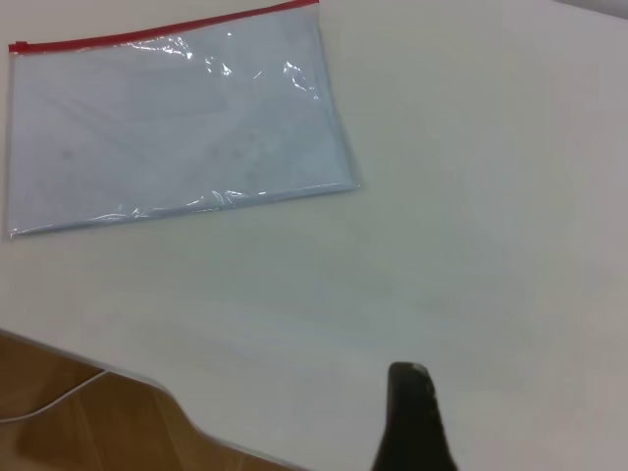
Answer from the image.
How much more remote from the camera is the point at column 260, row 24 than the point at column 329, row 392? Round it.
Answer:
0.19 metres
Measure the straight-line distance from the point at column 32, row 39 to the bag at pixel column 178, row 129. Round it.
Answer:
0.20 metres
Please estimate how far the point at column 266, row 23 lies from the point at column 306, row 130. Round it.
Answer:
0.15 metres
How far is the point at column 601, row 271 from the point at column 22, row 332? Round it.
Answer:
0.49 metres
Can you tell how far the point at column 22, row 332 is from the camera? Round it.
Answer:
0.48 metres
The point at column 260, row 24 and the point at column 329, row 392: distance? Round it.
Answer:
0.41 metres
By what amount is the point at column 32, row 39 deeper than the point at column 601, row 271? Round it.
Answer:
0.11 metres
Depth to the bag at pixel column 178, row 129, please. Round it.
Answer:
0.58 metres
